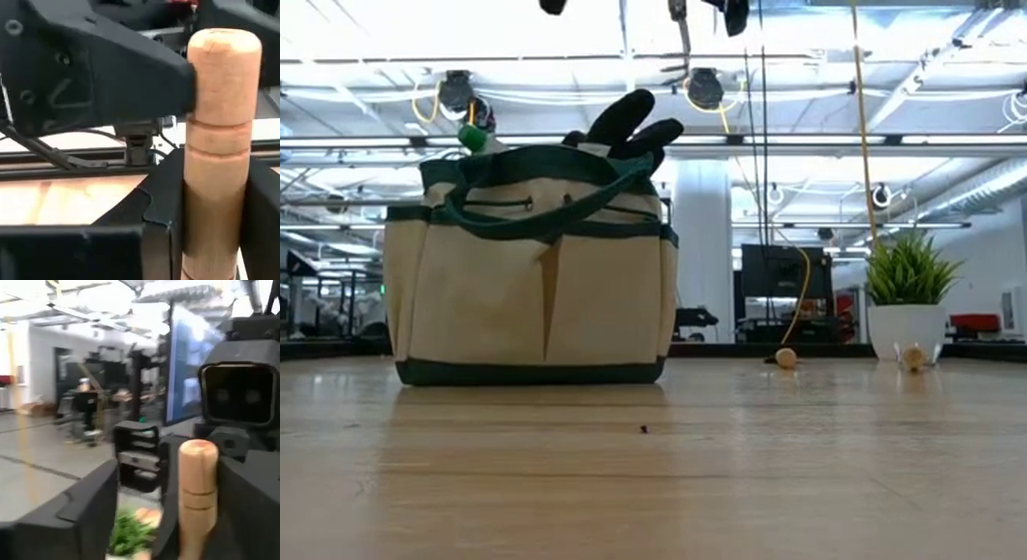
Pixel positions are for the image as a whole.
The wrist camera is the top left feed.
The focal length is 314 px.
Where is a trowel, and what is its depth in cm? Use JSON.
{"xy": [221, 125], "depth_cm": 7.6}
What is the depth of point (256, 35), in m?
0.11
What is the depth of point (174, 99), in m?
0.08
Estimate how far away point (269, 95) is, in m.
2.81
